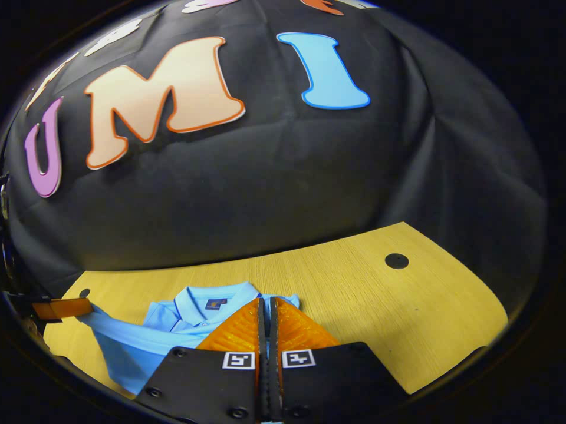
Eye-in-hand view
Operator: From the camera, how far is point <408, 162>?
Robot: 0.462 meters or so.
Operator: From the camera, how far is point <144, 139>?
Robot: 0.267 meters or so.
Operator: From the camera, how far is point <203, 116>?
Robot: 0.288 meters or so.
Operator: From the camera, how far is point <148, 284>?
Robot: 0.348 meters or so.
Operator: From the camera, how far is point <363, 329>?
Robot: 0.218 meters or so.
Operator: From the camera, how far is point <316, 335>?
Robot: 0.081 meters or so.
